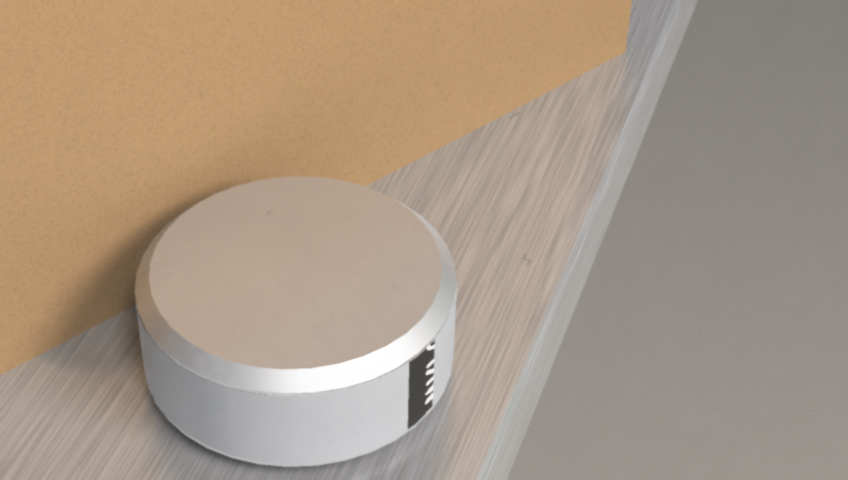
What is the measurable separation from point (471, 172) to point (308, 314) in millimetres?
120

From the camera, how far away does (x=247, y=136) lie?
0.455 metres

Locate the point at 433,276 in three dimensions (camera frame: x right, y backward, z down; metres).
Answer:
(0.002, -0.419, 0.010)

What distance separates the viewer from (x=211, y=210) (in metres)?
0.437

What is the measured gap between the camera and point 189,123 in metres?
0.436

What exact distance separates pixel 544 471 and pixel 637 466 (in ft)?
0.272

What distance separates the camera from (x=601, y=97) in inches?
21.39

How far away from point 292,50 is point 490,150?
3.72 inches

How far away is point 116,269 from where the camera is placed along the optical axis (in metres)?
0.446

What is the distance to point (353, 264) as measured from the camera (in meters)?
0.422

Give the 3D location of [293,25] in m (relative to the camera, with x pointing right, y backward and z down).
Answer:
(-0.036, -0.444, -0.060)

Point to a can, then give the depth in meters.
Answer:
[297,320], 0.405 meters

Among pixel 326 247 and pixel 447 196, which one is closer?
pixel 326 247

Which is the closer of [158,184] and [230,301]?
[230,301]

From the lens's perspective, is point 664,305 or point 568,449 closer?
point 568,449

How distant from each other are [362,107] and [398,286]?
0.282 ft

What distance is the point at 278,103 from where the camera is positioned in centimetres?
45.6

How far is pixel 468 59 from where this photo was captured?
0.506 m
